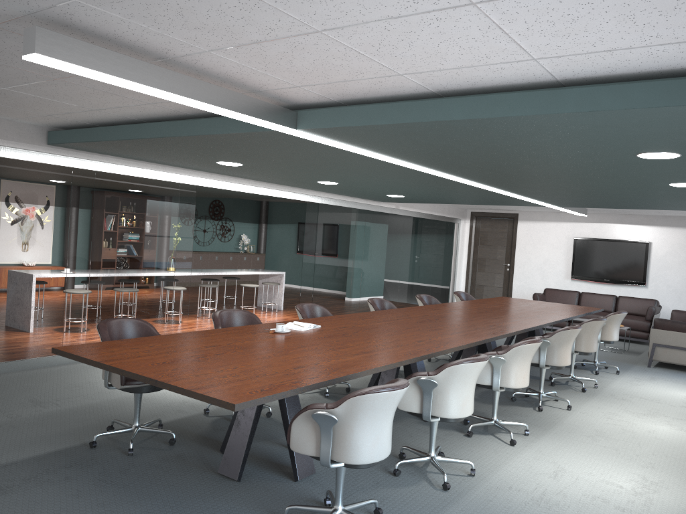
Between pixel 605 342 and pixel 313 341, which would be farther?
pixel 605 342

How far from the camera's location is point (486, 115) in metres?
2.91

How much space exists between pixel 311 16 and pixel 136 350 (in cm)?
202

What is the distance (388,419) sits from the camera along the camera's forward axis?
8.88 ft

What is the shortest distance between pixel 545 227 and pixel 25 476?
10533 millimetres

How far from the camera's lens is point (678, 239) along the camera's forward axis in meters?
10.5

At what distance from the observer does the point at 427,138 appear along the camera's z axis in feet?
11.8

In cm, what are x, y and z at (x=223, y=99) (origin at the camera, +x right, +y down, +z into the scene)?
(-63, -83, 312)

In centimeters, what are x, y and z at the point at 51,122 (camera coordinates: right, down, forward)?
(-246, -114, 503)

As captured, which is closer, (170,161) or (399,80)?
(399,80)

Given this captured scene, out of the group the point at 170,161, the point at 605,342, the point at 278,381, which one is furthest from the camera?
the point at 605,342

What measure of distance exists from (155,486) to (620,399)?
4.58 metres

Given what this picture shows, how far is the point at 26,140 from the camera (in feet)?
16.9

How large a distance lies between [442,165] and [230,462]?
2.78 m

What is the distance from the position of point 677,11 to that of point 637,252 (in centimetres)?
987

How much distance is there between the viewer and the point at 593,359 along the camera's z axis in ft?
26.3

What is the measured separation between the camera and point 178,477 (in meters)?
3.31

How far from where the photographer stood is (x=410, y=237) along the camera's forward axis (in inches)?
435

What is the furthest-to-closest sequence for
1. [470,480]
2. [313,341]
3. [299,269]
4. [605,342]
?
[299,269], [605,342], [313,341], [470,480]

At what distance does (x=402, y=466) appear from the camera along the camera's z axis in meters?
3.71

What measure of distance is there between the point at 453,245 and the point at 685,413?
7.34m

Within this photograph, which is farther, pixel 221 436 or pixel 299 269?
pixel 299 269

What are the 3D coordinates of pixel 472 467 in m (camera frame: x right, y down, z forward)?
(0.79, 1.28, 3.61)
